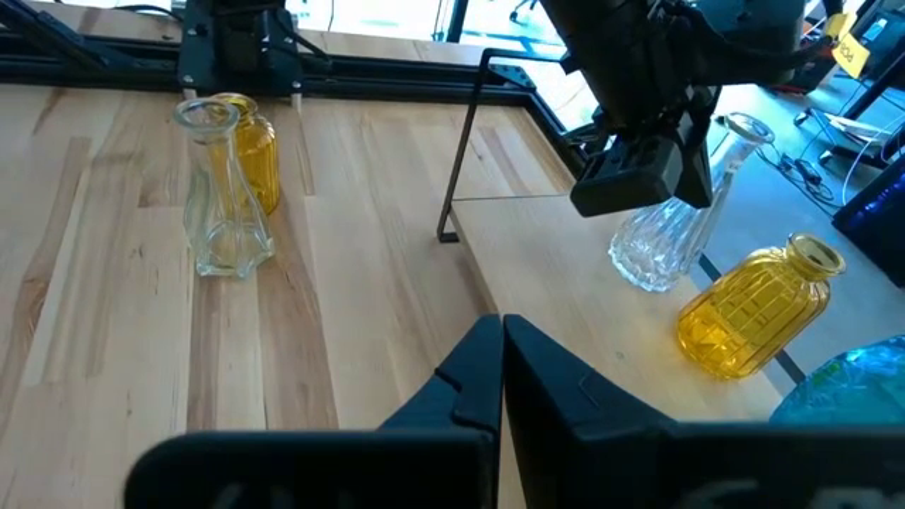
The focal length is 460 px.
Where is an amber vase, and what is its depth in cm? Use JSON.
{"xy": [761, 303], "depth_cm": 30.5}
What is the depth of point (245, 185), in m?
0.333
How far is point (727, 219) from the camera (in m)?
2.186
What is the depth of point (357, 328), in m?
0.351
